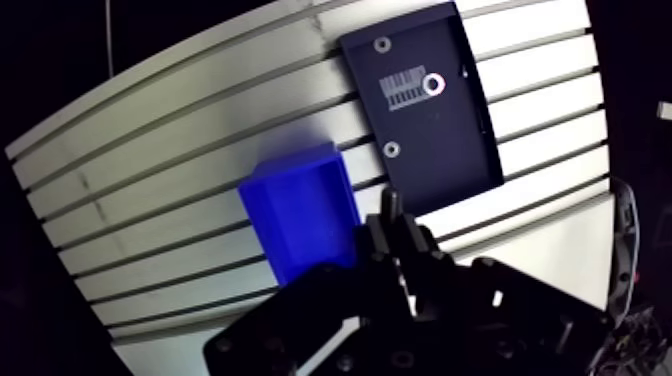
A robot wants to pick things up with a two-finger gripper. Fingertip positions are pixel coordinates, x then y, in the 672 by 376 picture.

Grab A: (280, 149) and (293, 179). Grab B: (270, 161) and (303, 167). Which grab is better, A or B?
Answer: A

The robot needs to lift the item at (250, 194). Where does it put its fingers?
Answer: [[233, 200], [282, 213]]

